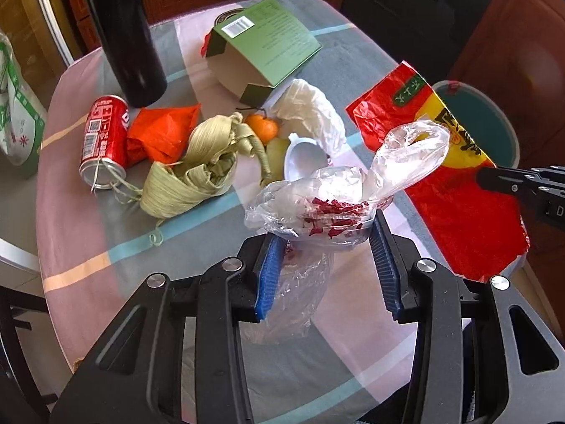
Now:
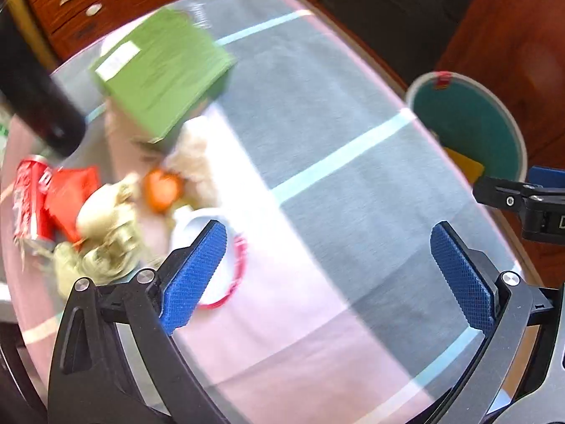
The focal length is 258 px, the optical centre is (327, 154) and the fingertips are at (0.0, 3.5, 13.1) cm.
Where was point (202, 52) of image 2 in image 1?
[302, 35]
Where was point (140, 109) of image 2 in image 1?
[260, 63]
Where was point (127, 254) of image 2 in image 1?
[226, 176]
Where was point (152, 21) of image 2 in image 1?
[262, 7]
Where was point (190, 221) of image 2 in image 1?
[298, 144]
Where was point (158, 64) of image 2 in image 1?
[273, 35]
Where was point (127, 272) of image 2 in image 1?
[221, 193]
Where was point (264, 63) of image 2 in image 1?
[329, 56]
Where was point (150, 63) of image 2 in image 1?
[268, 34]
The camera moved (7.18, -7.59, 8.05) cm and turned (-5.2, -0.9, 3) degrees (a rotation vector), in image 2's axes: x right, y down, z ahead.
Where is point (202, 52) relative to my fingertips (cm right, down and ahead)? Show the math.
Same point in image 1: (302, 35)
Lens distortion: too large to triangulate
Estimated depth ≈ 18.5 cm
Right of the camera ≈ -10.4 cm
Down from the camera ≈ -8.5 cm
From the fingertips = (right, down, depth) - fingertips = (-10.4, -8.5, 18.5) - (0.0, 3.5, 13.1) = (-10.4, -12.0, 5.4) cm
Would closing now pinch that exact spot? no
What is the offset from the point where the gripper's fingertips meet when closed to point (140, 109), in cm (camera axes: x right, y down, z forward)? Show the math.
Same point in image 1: (260, 63)
Lens distortion: too large to triangulate
Estimated depth ≈ 15.4 cm
Right of the camera ≈ -14.0 cm
Down from the camera ≈ -3.4 cm
From the fingertips = (right, down, depth) - fingertips = (-14.0, -3.4, 15.4) - (0.0, 3.5, 13.1) = (-14.0, -6.9, 2.3) cm
Would closing now pinch that exact spot? no
